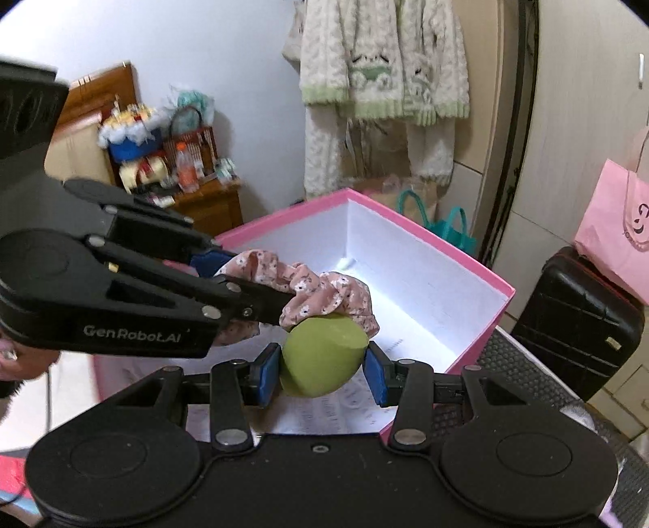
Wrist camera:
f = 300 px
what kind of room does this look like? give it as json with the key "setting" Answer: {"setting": "a lived-in room at home with wooden furniture and hanging clothes"}
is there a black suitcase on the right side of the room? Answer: yes, there's a black suitcase over on the right.
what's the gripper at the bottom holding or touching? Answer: a green egg-shaped sponge
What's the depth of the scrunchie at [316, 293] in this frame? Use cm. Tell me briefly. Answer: Roughly 14.7 cm from the viewpoint.
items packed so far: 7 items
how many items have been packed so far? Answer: 7 items have been packed so far.
